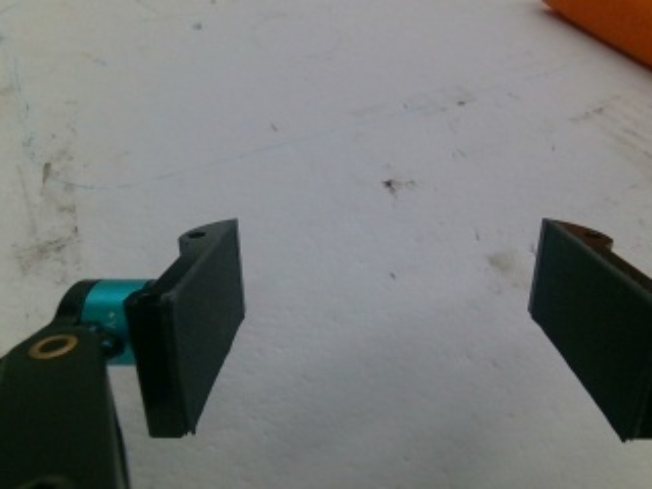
What's the range from the camera to the surface at (x=3, y=276)? No need to be exact. Spell it out.
fourteen centimetres
What's the spatial distance between the surface at (x=127, y=343) and the surface at (x=628, y=255)? No need to be exact. Spell it out.
seventeen centimetres
Can you tell me whether the surface at (x=314, y=300) or the surface at (x=145, y=451) is closer to the camera?
the surface at (x=145, y=451)
From the camera's viewpoint, is the surface at (x=127, y=343) closer in than the surface at (x=644, y=176)? Write 1 for yes and 0 for no.
1
Estimate how far from the lens the surface at (x=280, y=249) is. No need to be exact. Spell it out.
fifteen centimetres
